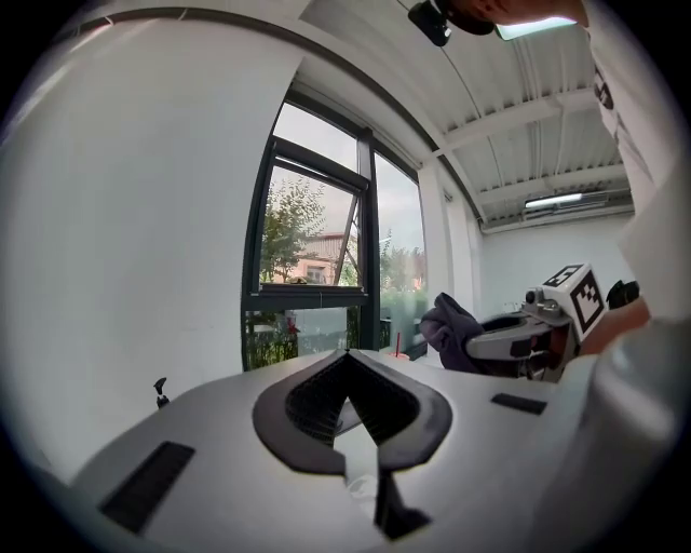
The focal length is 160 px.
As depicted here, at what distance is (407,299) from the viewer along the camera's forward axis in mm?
1633

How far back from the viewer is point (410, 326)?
5.445 feet

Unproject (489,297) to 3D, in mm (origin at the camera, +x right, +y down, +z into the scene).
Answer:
(3422, 609, 3135)

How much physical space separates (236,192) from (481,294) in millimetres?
3597

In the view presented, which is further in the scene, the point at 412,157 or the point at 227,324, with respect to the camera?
the point at 412,157

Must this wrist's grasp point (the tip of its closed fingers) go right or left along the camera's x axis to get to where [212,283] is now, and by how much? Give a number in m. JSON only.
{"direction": "left", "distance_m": 0.354}

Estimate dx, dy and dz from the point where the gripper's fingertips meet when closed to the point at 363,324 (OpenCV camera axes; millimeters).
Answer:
(106, 301, 957)

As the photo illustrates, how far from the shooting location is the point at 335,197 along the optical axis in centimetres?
106.6

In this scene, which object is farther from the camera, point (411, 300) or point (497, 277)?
point (497, 277)

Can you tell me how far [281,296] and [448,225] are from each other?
68.40 inches

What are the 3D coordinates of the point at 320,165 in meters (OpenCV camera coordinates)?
(-0.162, -0.657, 0.895)

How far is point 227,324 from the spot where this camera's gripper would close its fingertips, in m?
0.42

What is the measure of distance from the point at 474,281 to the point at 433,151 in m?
2.03

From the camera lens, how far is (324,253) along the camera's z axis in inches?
38.43

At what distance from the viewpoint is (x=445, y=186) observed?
198.6cm

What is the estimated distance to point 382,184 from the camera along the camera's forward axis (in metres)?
1.50

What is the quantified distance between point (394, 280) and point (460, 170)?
1895 millimetres

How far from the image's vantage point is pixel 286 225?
84.4 centimetres

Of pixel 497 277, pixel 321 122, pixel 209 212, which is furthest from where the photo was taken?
pixel 497 277

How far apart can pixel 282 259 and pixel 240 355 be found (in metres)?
0.53

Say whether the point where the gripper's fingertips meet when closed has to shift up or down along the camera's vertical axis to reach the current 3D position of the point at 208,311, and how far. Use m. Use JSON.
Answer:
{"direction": "down", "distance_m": 0.047}

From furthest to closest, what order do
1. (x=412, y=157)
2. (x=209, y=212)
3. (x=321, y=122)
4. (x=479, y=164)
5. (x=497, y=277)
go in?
(x=497, y=277), (x=479, y=164), (x=412, y=157), (x=321, y=122), (x=209, y=212)

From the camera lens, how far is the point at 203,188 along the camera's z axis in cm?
34.2

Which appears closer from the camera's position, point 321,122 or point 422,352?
point 321,122

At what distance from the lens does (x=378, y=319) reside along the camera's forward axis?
3.410ft

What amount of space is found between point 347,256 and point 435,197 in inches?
49.25

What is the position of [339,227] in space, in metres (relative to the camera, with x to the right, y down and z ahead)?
(-0.046, -0.301, 1.067)
